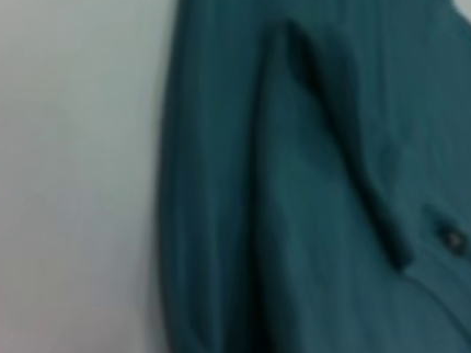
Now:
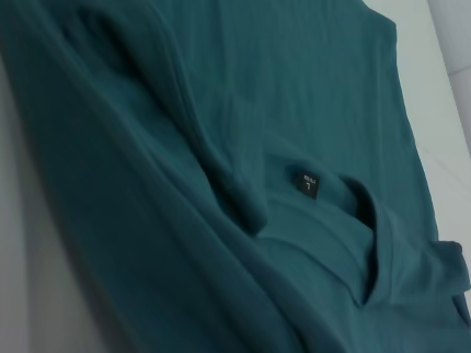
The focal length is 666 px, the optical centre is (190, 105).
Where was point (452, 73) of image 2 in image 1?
out of view
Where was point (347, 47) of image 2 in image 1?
out of view
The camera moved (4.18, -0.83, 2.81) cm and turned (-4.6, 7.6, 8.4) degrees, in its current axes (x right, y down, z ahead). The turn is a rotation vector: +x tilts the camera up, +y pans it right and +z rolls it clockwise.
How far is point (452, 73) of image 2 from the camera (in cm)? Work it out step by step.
Match in image 1: out of view, so can't triangulate
Depth by eye: about 95.5 cm
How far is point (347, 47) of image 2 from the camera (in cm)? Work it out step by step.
Match in image 1: out of view, so can't triangulate
Depth by eye: about 57.4 cm
